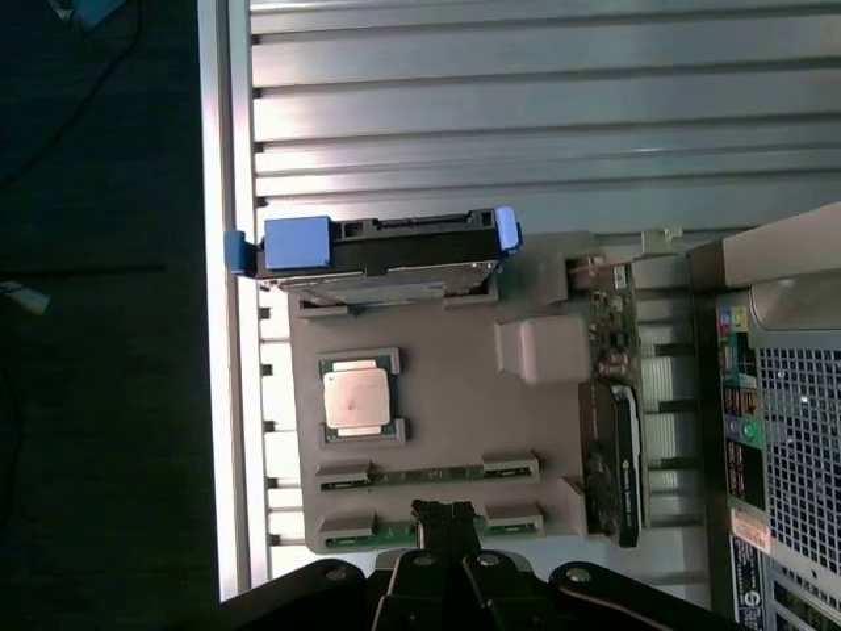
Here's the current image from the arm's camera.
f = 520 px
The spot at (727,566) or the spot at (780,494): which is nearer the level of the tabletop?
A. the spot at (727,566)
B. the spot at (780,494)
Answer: A
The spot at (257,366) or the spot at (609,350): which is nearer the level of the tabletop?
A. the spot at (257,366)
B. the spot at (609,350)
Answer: A
